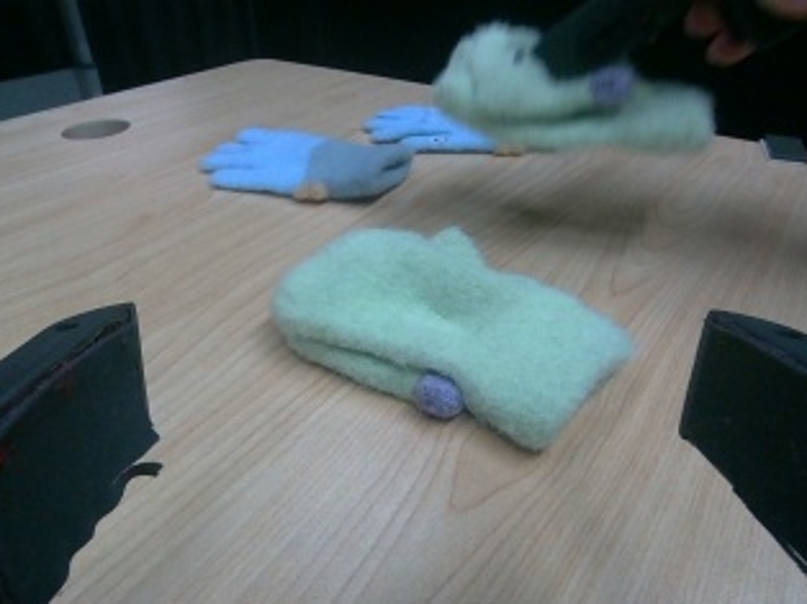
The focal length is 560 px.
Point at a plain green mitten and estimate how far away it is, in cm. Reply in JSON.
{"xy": [443, 330], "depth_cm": 18.1}
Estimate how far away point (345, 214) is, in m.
0.296
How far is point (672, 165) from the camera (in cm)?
34.6
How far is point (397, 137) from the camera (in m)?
0.378
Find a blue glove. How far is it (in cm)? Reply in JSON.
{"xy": [304, 165], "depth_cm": 32.5}
